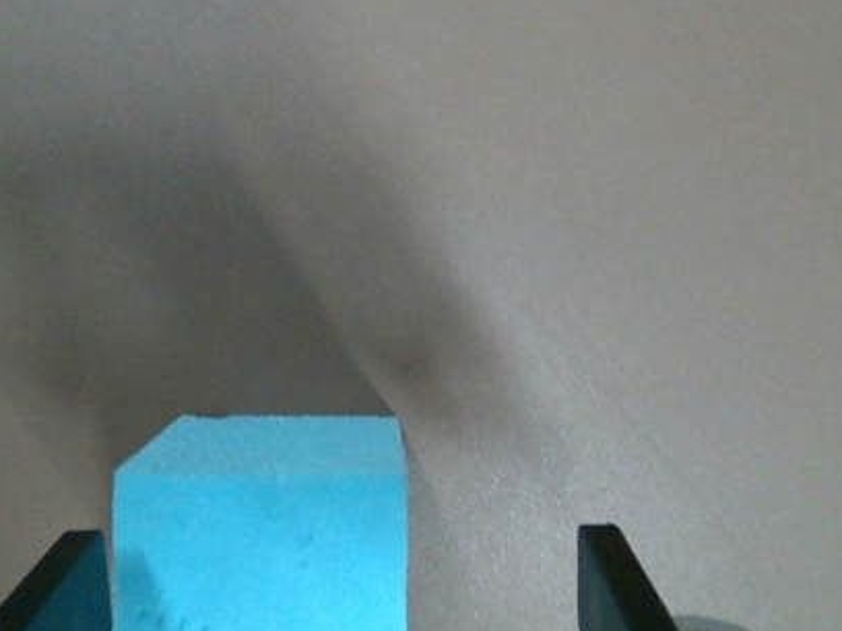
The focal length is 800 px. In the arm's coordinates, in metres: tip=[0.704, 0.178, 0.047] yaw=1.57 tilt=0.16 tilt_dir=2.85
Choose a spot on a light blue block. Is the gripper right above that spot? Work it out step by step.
Light blue block: at (261, 526)
Going straight down, the gripper lands at: (344, 537)
Offset right in the image ≈ -0.015 m
Offset up in the image ≈ 0.006 m
Image right, in the arm's axes = (cos(yaw), sin(yaw)) = (cos(1.57), sin(1.57)) = (0.001, 1.000)
Image up, in the arm's axes = (-sin(yaw), cos(yaw)) = (-1.000, 0.001)
Move = offset right × image right + offset up × image up = -0.015 × (0.001, 1.000) + 0.006 × (-1.000, 0.001) = (-0.006, -0.015) m
New position = tip + move = (0.704, 0.178) + (-0.006, -0.015) = (0.698, 0.163) m
Length of the move = √((-0.006)² + (-0.015)²) = 0.016 m
Lined up (within 0.02 m)? 0.016 < 0.02, so yes
